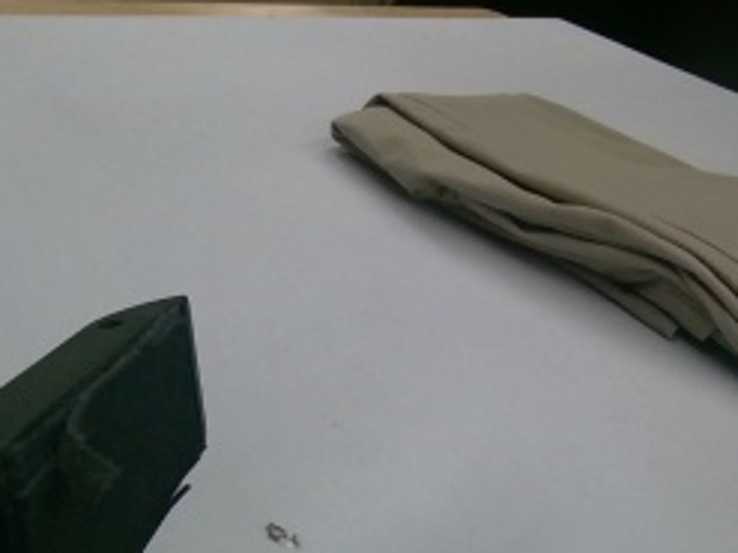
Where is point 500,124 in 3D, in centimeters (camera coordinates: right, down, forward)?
(7.4, -8.5, 36.1)

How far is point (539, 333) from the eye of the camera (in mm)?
225

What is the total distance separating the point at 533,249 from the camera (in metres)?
0.27

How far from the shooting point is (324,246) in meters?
0.25

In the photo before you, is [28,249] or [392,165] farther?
[392,165]

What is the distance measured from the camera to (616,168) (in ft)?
1.11

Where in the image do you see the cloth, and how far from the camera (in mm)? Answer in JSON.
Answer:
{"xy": [625, 225], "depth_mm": 234}

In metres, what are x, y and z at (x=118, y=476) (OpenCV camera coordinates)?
(-0.026, 0.021, 0.071)

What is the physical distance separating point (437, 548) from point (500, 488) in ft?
0.09

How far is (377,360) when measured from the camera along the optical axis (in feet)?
0.65

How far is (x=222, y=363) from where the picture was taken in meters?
0.19

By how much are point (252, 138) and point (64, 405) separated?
0.859 ft

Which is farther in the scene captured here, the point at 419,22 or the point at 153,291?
the point at 419,22

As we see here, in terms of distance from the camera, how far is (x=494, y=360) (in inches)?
8.18

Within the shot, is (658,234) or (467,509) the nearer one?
(467,509)

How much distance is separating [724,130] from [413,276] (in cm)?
39.1

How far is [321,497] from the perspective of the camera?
0.15m

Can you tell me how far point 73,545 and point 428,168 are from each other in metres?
0.23
